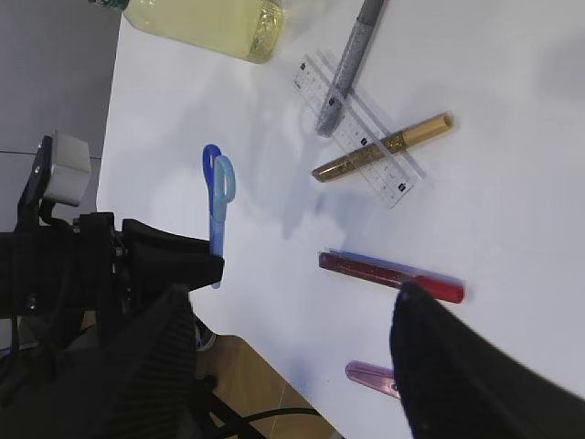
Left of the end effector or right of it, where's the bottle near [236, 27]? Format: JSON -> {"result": "left"}
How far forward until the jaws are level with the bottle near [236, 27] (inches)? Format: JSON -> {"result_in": 14.1}
